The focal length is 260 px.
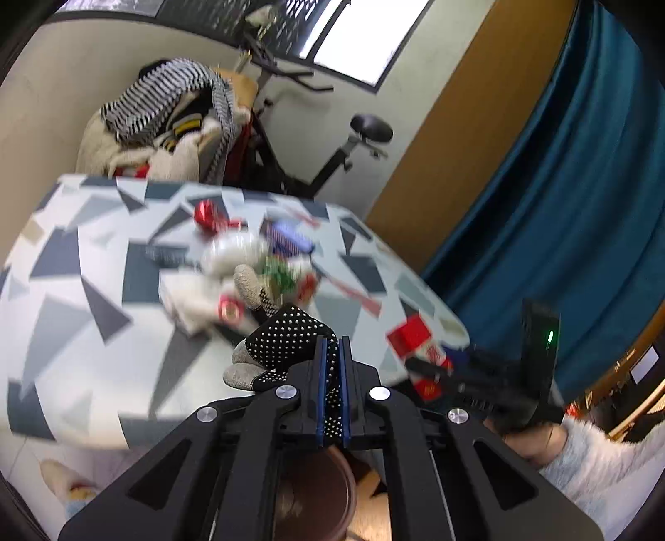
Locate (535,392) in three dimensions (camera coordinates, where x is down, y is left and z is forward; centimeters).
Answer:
(10.2, -18.0, 15.4)

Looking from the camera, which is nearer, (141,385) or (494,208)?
(141,385)

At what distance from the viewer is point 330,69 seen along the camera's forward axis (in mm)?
1177

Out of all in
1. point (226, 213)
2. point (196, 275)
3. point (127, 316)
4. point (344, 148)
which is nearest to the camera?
point (127, 316)

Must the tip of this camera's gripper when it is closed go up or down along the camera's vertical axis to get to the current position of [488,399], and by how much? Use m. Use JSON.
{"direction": "down", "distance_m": 0.066}

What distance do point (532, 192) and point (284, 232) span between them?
68.6 centimetres

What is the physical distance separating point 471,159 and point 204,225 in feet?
2.630

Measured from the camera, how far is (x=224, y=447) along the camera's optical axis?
2.39 inches

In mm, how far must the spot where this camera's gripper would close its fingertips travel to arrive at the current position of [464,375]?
153

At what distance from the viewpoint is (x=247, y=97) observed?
0.840 m

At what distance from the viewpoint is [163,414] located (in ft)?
0.649

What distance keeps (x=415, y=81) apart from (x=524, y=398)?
1.484 metres

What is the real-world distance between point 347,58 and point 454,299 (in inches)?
58.38

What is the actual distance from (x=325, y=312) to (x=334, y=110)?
4.098 feet

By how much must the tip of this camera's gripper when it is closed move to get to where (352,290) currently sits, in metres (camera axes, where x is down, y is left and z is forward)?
(-0.007, -0.044, 0.388)

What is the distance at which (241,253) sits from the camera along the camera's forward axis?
1.071ft

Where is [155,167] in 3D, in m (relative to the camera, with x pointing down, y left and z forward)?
(-0.344, 0.550, 0.610)

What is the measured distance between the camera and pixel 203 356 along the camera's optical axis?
274mm

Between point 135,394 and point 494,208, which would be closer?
point 135,394

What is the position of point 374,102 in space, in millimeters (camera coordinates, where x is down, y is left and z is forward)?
(-940, -237, 1141)

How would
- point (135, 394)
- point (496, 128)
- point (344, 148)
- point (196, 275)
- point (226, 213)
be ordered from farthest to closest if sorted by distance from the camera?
1. point (344, 148)
2. point (496, 128)
3. point (226, 213)
4. point (196, 275)
5. point (135, 394)

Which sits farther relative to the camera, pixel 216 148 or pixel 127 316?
pixel 216 148

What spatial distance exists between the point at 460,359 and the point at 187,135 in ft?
2.874

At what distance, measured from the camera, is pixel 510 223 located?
635 millimetres

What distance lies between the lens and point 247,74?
115.7cm

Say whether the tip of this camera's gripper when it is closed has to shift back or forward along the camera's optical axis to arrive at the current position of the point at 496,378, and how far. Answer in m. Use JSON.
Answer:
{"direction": "forward", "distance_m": 0.063}

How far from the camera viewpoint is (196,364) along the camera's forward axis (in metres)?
0.262
